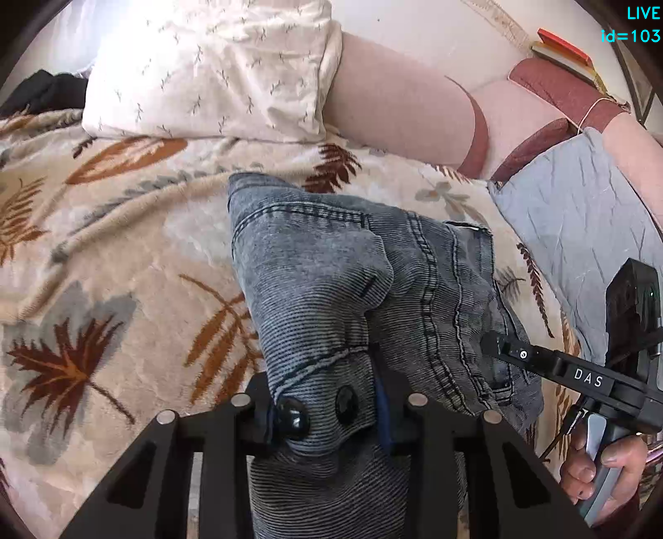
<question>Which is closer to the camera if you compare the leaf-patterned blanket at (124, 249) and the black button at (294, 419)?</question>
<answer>the black button</answer>
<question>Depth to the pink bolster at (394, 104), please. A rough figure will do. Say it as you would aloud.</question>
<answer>thirty-six centimetres</answer>
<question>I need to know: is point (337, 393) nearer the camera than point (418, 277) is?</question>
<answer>yep</answer>
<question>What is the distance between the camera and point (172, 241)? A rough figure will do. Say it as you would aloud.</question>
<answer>seventeen centimetres</answer>
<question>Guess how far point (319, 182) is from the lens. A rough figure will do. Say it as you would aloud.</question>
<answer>twenty-seven centimetres</answer>
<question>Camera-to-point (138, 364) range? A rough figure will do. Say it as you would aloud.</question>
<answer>twelve centimetres</answer>
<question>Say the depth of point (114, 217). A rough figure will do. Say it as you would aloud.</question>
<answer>fifteen centimetres</answer>
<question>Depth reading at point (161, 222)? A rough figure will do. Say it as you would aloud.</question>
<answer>seventeen centimetres</answer>
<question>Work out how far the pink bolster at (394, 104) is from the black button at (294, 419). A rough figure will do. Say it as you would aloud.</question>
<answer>forty-nine centimetres</answer>
